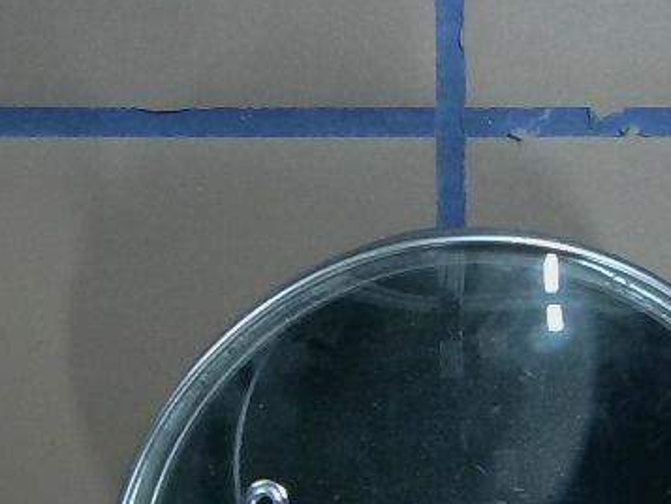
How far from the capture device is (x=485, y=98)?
289 millimetres

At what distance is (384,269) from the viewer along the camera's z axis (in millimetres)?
242

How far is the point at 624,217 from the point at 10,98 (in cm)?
21.0

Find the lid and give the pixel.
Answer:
(472, 439)

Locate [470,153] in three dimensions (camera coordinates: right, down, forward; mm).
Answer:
(46, -33, 291)

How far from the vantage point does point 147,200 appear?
0.989 feet

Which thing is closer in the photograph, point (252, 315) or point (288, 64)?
point (252, 315)

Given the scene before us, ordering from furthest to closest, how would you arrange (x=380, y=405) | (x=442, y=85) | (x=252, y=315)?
(x=442, y=85) > (x=380, y=405) > (x=252, y=315)

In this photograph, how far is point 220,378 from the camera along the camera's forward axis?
24.6 cm

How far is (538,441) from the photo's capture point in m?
0.259

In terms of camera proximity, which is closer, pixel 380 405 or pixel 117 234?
pixel 380 405

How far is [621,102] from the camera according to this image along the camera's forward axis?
285mm

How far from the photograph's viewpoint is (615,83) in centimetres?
28.4

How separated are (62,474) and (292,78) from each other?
15.4 cm

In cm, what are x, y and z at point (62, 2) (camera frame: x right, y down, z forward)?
(-9.0, -8.3, 29.7)

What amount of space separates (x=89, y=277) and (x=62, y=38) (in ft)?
0.263

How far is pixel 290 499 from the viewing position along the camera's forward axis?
0.869 feet

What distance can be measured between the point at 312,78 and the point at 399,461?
126mm
